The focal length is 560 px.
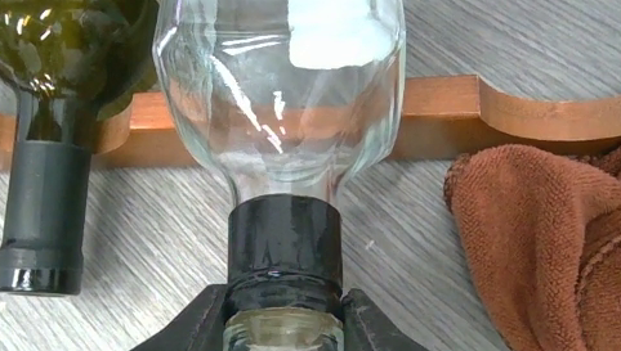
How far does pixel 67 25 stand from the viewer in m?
0.206

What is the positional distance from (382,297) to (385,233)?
0.99 inches

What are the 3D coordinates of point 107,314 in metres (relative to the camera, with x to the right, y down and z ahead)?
(-0.082, 0.056, 0.218)

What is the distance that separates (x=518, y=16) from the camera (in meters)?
0.244

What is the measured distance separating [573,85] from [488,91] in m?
0.057

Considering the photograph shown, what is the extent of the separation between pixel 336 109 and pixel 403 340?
0.196 ft

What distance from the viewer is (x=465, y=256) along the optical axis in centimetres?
20.7

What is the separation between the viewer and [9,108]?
0.874 ft

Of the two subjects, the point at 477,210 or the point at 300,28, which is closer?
the point at 300,28

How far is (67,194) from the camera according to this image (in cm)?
20.0

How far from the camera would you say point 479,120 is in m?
0.188

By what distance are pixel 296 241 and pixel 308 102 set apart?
34 mm

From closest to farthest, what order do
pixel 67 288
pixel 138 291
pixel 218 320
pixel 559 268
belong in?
pixel 218 320
pixel 559 268
pixel 67 288
pixel 138 291

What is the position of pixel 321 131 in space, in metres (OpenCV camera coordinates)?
(0.003, -0.010, 0.137)

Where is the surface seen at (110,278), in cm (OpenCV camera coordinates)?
(-8.3, 4.2, 22.4)

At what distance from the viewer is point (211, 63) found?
138mm

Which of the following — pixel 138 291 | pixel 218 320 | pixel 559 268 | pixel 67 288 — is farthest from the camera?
pixel 138 291

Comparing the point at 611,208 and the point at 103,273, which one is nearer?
the point at 611,208

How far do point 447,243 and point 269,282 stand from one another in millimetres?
106

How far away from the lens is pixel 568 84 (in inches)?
9.00

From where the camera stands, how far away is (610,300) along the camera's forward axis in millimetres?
162

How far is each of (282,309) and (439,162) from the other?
121 millimetres

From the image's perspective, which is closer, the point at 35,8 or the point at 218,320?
the point at 218,320
